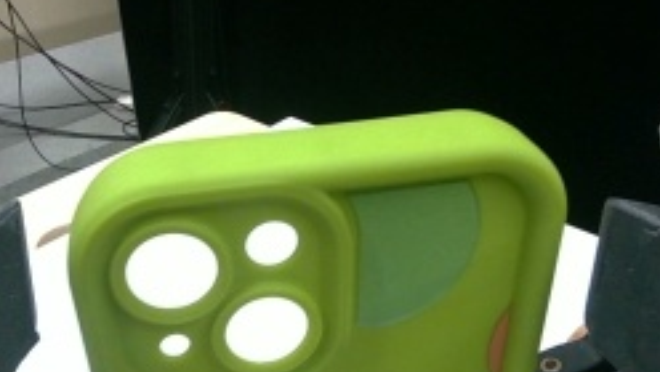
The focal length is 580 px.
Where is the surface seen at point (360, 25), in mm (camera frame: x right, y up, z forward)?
(58, 324, 1169)

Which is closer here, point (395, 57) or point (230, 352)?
point (230, 352)

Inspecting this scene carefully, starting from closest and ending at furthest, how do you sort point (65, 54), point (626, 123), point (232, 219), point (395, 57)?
point (232, 219) → point (626, 123) → point (395, 57) → point (65, 54)

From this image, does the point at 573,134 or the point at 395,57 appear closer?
the point at 573,134

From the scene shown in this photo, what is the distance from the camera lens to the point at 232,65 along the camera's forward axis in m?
1.420

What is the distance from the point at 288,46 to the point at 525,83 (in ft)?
1.732

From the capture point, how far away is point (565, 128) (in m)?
1.013

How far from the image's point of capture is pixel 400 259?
0.093m

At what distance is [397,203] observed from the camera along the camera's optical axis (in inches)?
3.47

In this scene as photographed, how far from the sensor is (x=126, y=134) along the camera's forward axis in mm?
1838

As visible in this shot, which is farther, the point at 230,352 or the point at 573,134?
the point at 573,134

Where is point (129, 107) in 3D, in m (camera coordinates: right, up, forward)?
(-0.705, 0.275, 1.951)

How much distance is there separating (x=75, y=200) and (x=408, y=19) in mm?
802

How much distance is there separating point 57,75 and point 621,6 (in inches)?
77.48

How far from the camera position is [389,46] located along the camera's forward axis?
1.154m

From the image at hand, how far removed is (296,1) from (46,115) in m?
1.142

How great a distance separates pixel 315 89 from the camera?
1309 millimetres

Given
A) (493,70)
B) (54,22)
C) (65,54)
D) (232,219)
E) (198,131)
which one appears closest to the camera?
(232,219)

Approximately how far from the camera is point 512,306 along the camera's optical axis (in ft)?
0.336

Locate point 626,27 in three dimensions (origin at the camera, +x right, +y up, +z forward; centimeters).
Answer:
(43.2, 23.4, 89.8)

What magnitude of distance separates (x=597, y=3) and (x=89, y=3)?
1340 mm

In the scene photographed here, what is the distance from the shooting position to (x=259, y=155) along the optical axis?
0.083 m

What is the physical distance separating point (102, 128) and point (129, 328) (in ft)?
6.357
